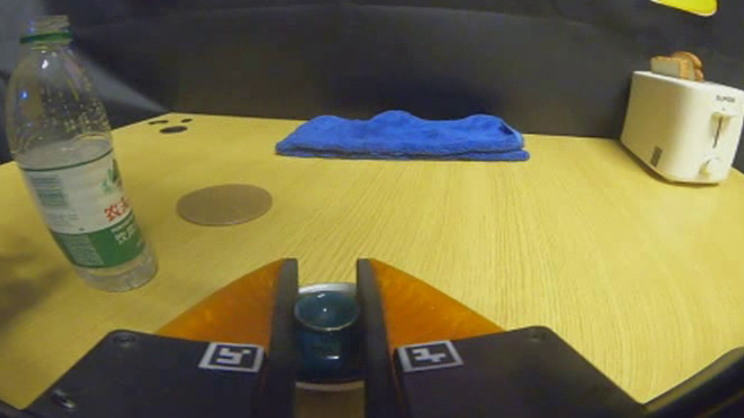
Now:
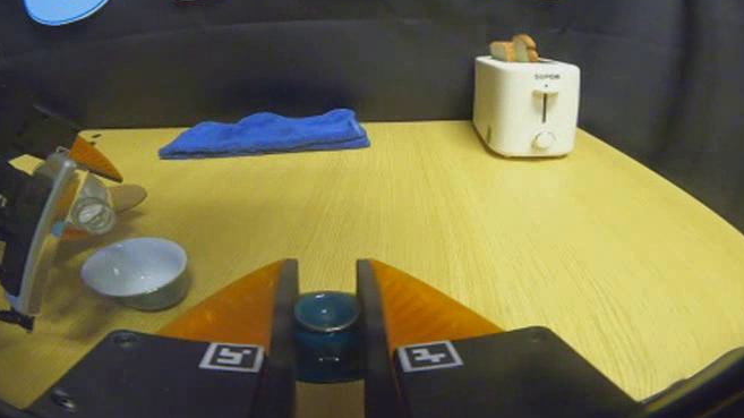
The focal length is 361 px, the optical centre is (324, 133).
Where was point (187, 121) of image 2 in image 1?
[304, 114]
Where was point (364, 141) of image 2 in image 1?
[522, 153]
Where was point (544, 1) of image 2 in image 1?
[700, 19]
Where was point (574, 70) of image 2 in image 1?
[742, 95]
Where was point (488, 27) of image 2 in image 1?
[648, 40]
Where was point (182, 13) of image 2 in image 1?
out of view
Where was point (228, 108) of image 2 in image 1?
[353, 102]
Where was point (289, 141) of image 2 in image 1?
[441, 147]
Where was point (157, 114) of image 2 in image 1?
[269, 103]
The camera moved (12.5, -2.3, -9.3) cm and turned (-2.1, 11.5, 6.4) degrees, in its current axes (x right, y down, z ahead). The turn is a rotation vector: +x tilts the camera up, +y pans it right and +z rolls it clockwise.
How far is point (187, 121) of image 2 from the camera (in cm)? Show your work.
In image 1: (304, 114)
Lens distortion: too large to triangulate
Depth: about 74.8 cm
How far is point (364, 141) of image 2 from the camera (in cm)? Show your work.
In image 1: (522, 153)
Lens distortion: too large to triangulate
Depth: about 60.5 cm
